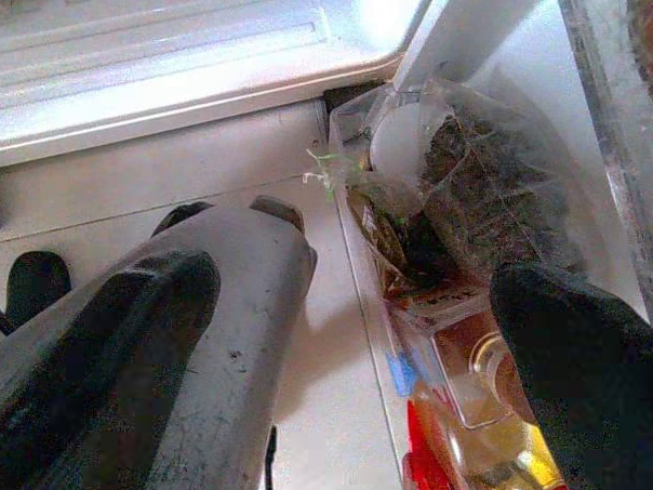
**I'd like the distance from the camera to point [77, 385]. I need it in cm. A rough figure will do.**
6 cm from the camera.

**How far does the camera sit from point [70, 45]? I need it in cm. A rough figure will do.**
Roughly 39 cm from the viewpoint.

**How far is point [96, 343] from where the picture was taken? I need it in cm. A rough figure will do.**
Roughly 6 cm from the viewpoint.

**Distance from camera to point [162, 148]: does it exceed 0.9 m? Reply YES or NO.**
NO

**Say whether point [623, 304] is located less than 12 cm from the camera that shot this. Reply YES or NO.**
YES

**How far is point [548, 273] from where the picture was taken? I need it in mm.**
Point [548, 273] sits about 88 mm away.

